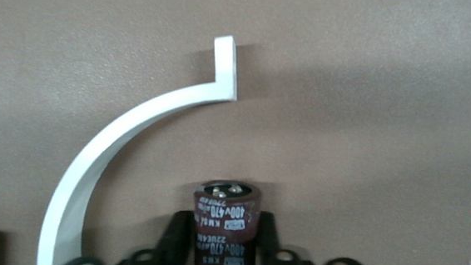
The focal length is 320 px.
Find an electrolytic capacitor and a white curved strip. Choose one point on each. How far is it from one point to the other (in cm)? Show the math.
Electrolytic capacitor: at (225, 237), depth ≈ 13.0 cm
White curved strip: at (120, 131), depth ≈ 12.9 cm
Difference across the image ≈ 6.0 cm
Depth difference = 13.0 − 12.9 = 0.1 cm
Straight-line distance = √(difference across the image² + depth difference²) = √(6.0² + 0.1²) = 6.0 cm
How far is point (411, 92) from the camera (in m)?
0.15
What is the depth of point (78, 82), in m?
0.15
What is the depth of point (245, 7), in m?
0.15
